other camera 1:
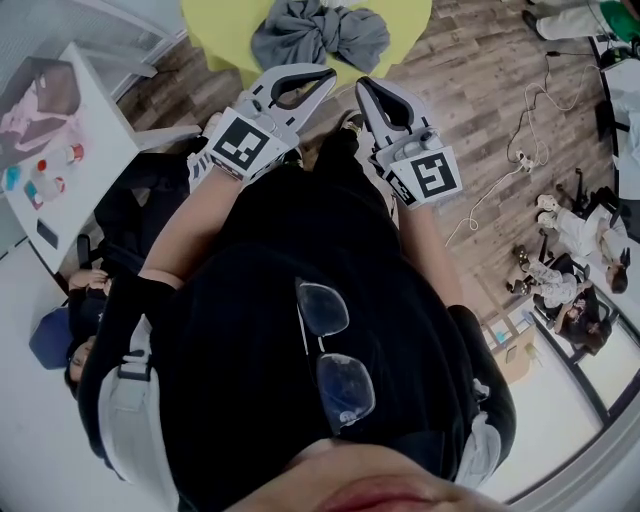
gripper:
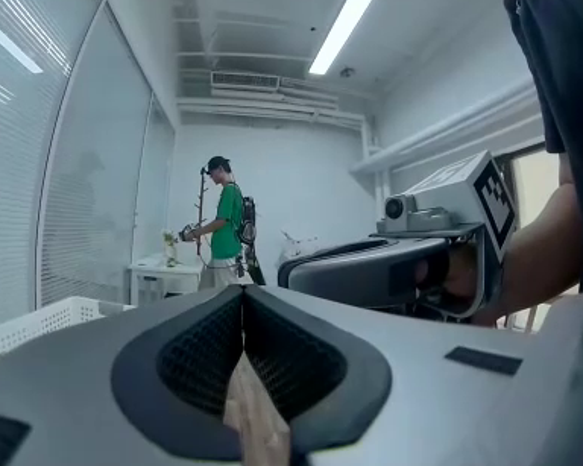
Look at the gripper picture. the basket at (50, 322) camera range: 0.38 m.
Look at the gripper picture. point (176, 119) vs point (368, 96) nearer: Point (176, 119).
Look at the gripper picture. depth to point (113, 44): 0.83 m.
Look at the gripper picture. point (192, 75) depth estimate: 2.54 m.
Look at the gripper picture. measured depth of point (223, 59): 2.43 m.
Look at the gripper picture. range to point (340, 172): 3.57 m.
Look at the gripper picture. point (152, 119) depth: 1.78 m.
